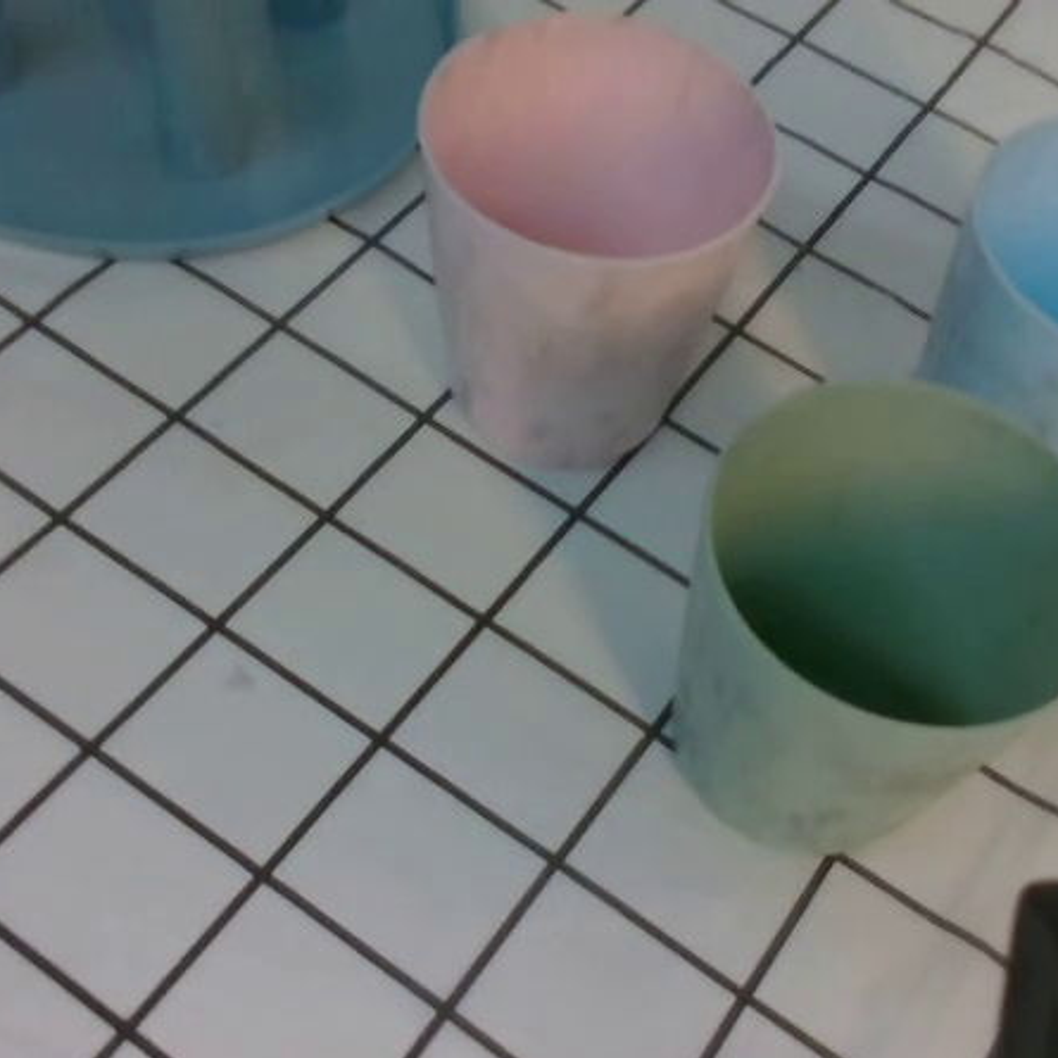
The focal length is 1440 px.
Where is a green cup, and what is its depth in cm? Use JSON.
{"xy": [892, 614], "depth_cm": 32.2}
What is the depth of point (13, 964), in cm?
28.8
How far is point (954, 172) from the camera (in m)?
0.44
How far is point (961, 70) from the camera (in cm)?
46.5
